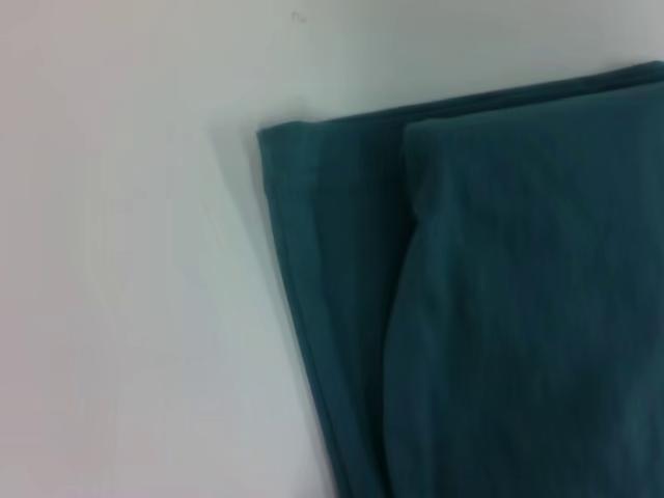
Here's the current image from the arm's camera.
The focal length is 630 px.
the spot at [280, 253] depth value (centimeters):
19.6
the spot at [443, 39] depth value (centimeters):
23.1
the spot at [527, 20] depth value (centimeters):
24.6
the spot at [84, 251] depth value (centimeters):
17.7
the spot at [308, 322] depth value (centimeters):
19.4
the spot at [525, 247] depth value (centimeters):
20.7
